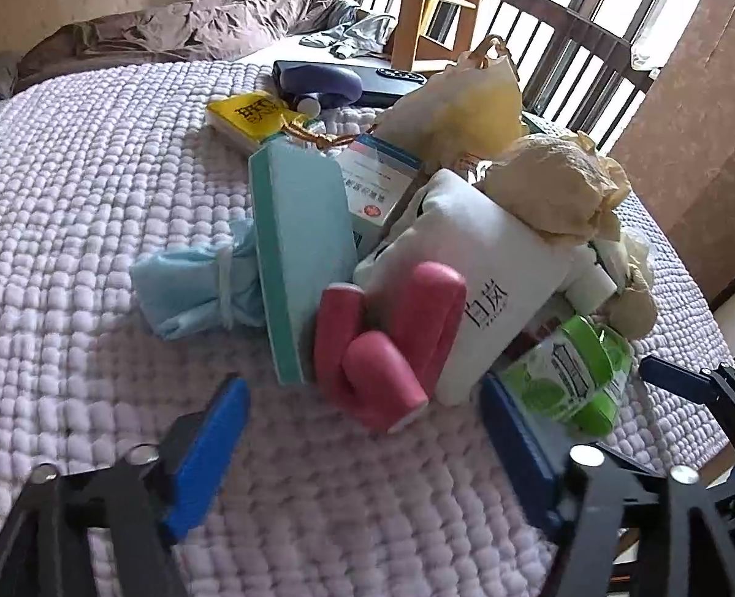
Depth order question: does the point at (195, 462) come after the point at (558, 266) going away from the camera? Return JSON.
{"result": false}
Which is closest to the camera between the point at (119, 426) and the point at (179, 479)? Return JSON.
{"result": "point at (179, 479)"}
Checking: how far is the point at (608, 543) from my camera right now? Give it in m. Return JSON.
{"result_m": 0.045}
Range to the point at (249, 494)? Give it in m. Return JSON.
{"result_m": 0.122}
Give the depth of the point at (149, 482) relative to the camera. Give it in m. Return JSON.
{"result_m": 0.064}
